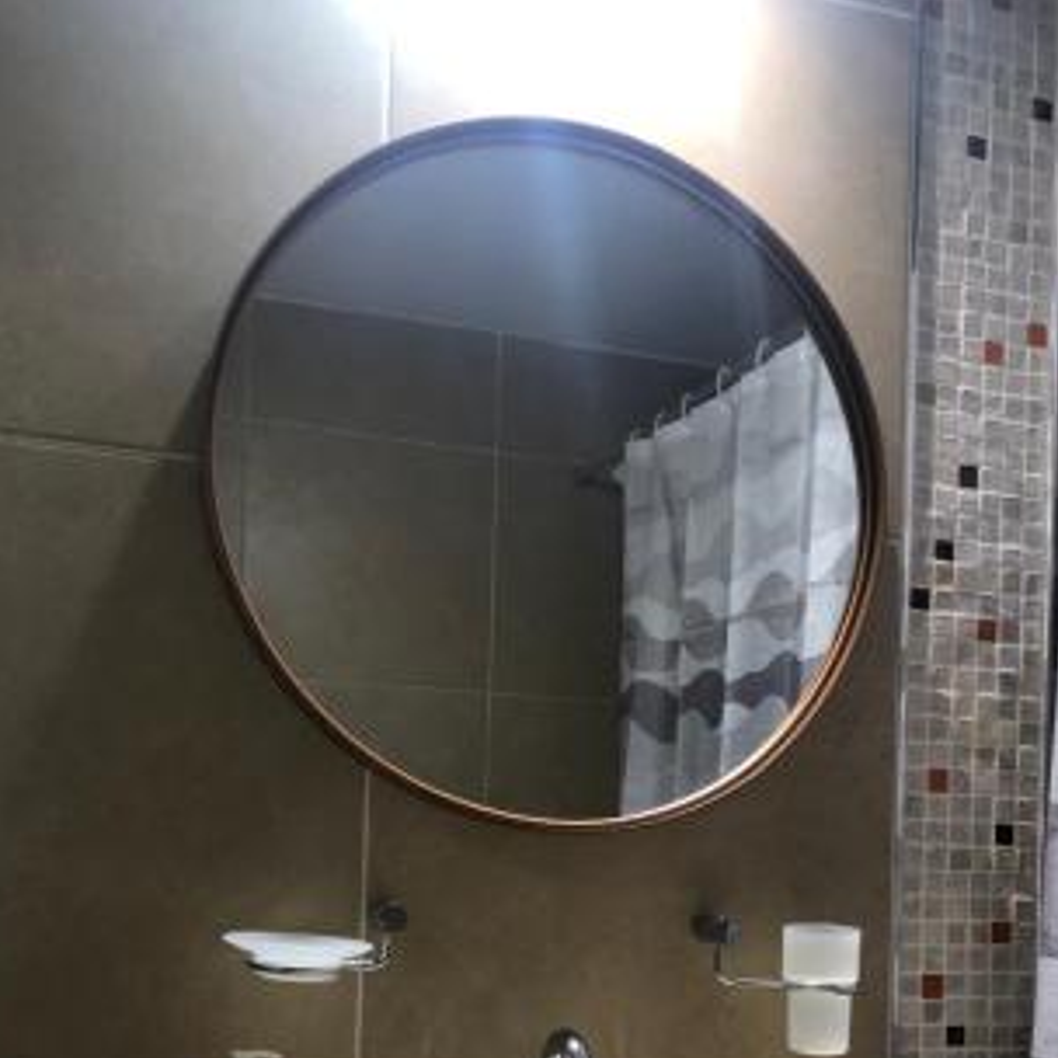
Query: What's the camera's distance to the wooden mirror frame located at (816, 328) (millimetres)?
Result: 1833mm or so.
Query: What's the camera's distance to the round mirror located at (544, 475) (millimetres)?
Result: 1750mm or so.
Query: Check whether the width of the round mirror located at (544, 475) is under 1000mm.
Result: Yes.
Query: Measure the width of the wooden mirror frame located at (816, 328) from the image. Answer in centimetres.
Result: Around 57.3cm across.
